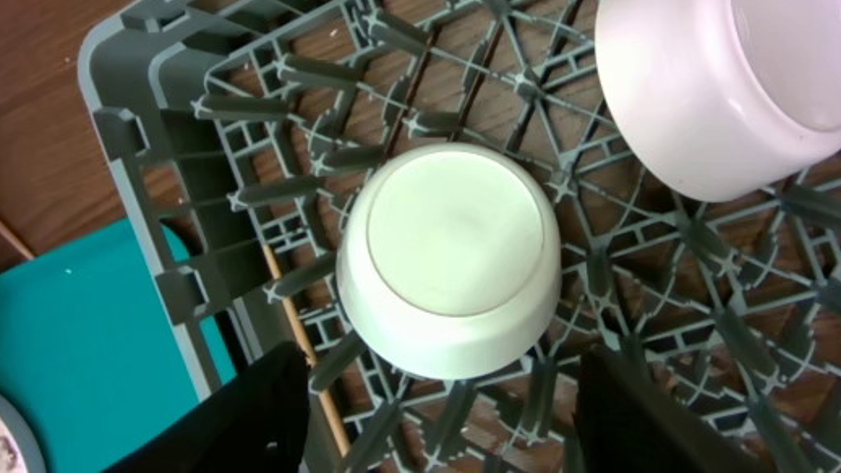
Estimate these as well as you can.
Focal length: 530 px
Suppose the picture is rotated 180 degrees. Which side of the gripper would the white cup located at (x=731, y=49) then be on, right or left?
left
If this photo were cut into a left photo and a right photo, which one, right or left, would the grey dish rack located at (x=235, y=102) mostly be missing from?
right
Which of the gripper's sides, right or left, faces the white cup from the wrist camera's view?
right
